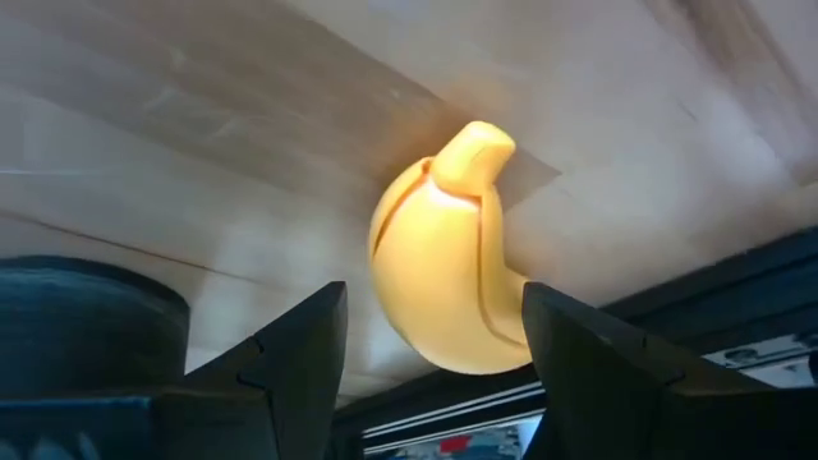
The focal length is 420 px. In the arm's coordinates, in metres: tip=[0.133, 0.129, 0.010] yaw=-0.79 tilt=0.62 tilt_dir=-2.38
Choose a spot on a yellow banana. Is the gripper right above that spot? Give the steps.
Yellow banana: at (447, 274)
Going straight down, the gripper lands at: (448, 302)
Error right in the image ≈ -0.001 m
Error up in the image ≈ 0.015 m
Image right, in the arm's axes = (cos(yaw), sin(yaw)) = (cos(-0.79), sin(-0.79)) = (0.704, -0.710)
Image up, in the arm's axes = (-sin(yaw), cos(yaw)) = (0.710, 0.704)
Move = error right × image right + error up × image up = -0.001 × (0.704, -0.710) + 0.015 × (0.710, 0.704) = (0.010, 0.011) m
Target = tip + move = (0.133, 0.129) + (0.010, 0.011) = (0.143, 0.140) m
Length of the move = √(0.010² + 0.011²) = 0.015 m
Lined up (within 0.02 m)? 0.015 < 0.02, so yes
